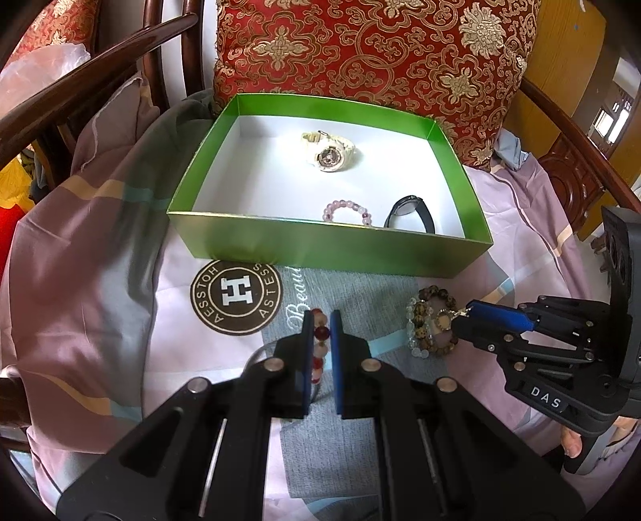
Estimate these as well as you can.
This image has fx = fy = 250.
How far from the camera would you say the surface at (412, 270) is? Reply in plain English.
From the viewpoint of this photo, the surface at (412, 270) is 0.221 meters away.
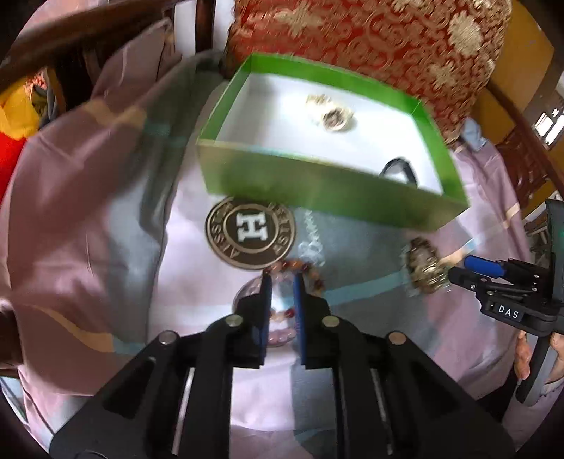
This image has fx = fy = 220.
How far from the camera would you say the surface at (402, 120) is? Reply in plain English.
From the viewpoint of this photo, the surface at (402, 120) is 0.291 meters away.
